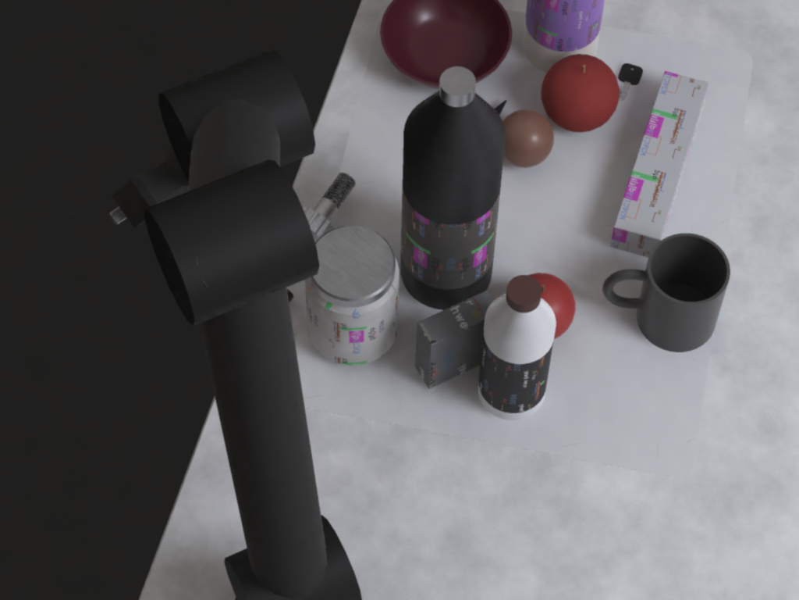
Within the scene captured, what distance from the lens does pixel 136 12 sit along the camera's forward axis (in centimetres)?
294.0

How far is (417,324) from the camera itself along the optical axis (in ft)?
6.22

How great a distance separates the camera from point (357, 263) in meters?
1.88

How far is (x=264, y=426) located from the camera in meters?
1.51

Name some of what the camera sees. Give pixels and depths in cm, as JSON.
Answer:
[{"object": "key", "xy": [629, 77], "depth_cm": 213.1}, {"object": "ball", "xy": [527, 138], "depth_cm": 203.4}]

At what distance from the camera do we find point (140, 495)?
101.62 inches

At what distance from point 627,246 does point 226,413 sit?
63.4 cm

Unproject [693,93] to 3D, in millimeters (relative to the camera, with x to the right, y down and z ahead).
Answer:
(289, -203, 2079)

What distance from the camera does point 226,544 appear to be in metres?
1.88

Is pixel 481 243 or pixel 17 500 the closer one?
pixel 481 243

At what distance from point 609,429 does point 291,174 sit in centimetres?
97.7

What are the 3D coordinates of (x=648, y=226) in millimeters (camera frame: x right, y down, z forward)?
(236, -69, 2003)

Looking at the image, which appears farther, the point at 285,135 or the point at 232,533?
the point at 232,533

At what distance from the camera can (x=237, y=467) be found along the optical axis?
156.7cm

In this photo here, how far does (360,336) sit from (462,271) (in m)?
0.11

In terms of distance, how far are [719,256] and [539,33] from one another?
31.4 cm

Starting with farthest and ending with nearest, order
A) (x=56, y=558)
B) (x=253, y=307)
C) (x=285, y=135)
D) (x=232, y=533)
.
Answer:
(x=56, y=558)
(x=232, y=533)
(x=285, y=135)
(x=253, y=307)

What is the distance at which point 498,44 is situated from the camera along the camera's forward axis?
2.13 m
